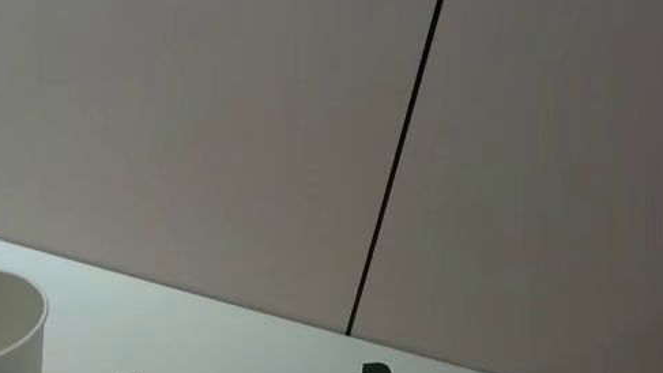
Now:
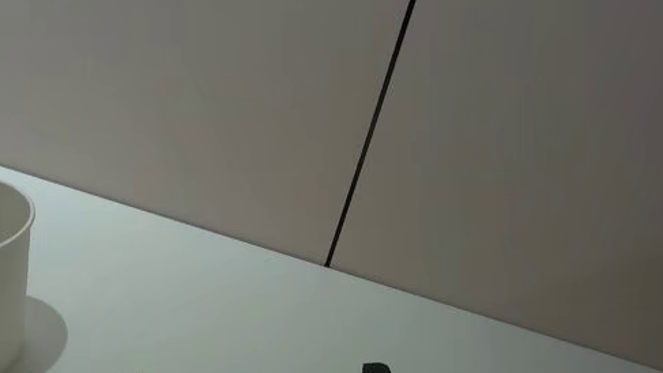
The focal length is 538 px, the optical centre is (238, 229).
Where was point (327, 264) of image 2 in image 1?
[348, 333]
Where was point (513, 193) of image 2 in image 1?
[536, 256]
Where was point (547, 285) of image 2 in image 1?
[580, 348]
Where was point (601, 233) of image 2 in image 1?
[631, 294]
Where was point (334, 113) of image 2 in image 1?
[346, 183]
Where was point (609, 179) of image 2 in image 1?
[635, 239]
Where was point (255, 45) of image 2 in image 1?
[263, 120]
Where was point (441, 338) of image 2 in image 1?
out of view
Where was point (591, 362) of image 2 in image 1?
out of view
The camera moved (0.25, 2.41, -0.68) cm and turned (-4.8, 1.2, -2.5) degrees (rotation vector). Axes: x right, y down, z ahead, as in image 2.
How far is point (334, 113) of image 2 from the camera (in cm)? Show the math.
Same point in image 1: (346, 183)
Lens distortion: small
Corrected for the turn = (346, 183) rotated by (4.8, -1.2, 2.5) degrees = (338, 142)
Shift in y = 142 − 113 = 29 px
Pixels from centre = 142 − 229 = -87 px
Depth = (focal length × move down − pixels from centre × move ahead) / shift = (538 × 2.41 − (-87) × (-0.68)) / 29 = (1296.58 − 59.16) / 29 = 1237.42 / 29 = 42.7 cm
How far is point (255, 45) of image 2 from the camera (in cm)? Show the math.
Same point in image 1: (263, 120)
Lens distortion: small
Corrected for the turn = (263, 120) rotated by (4.8, -1.2, 2.5) degrees = (258, 73)
Shift in y = 73 − 45 = 28 px
Pixels from centre = 73 − 229 = -156 px
Depth = (focal length × move down − pixels from centre × move ahead) / shift = (538 × 2.41 − (-156) × (-0.68)) / 28 = (1296.58 − 106.08) / 28 = 1190.5 / 28 = 42.5 cm
